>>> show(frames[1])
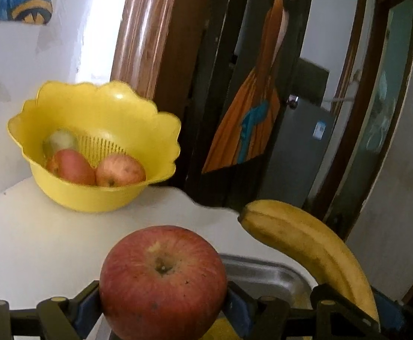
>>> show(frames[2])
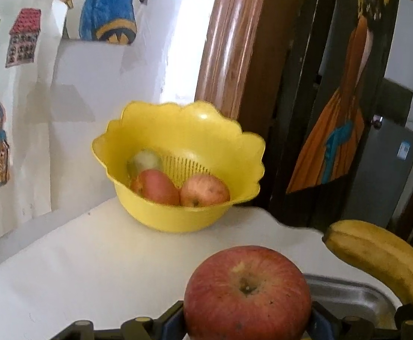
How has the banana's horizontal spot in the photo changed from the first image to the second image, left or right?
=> right
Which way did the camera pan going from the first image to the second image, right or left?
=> left
